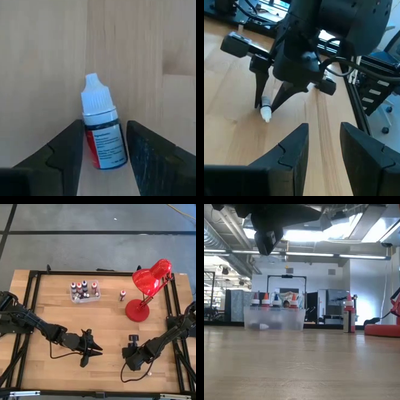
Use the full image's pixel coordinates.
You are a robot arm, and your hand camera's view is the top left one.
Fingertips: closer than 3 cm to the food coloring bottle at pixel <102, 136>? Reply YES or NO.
YES

